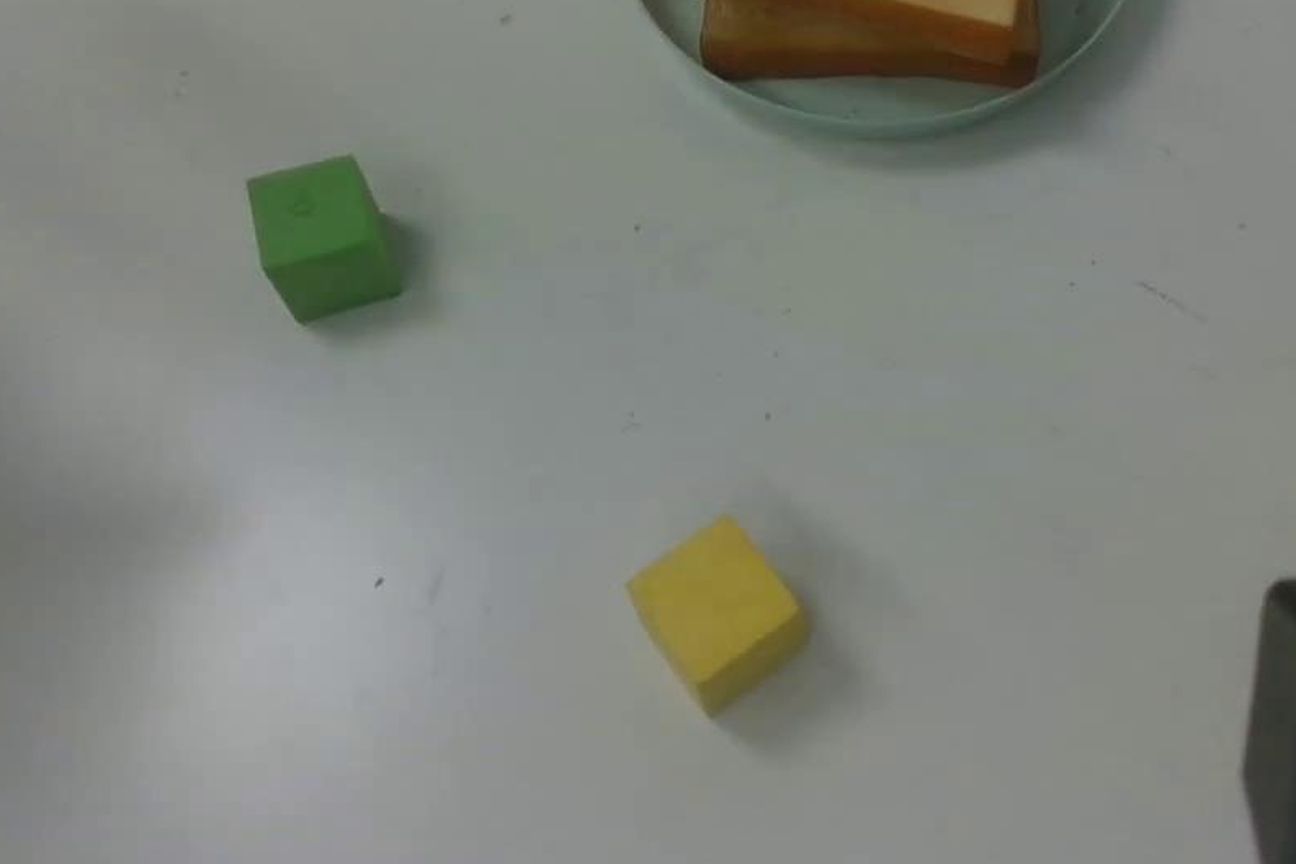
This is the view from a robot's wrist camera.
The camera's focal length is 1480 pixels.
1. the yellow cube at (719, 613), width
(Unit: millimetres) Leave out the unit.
36
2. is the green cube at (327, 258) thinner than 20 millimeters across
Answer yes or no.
No.
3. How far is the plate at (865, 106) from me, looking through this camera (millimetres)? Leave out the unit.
512
